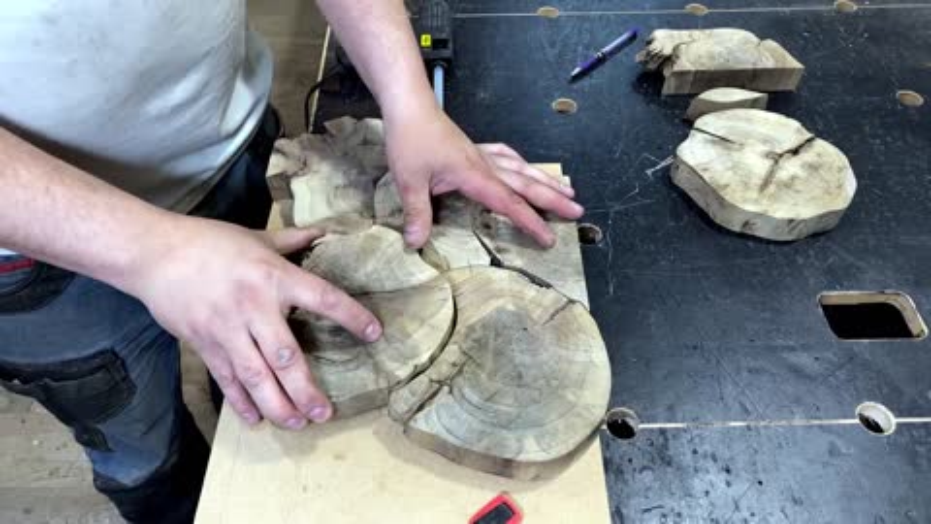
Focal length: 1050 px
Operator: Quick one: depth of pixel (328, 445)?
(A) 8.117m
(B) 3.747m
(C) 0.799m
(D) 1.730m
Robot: (C) 0.799m
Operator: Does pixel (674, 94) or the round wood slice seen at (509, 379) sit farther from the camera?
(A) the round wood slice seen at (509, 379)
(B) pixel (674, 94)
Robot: (B) pixel (674, 94)
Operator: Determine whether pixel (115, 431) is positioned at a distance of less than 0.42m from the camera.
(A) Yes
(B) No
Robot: (B) No
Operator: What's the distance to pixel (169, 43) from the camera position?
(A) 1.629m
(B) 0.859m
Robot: (B) 0.859m
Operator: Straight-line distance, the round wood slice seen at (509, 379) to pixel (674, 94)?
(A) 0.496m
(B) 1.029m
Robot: (A) 0.496m
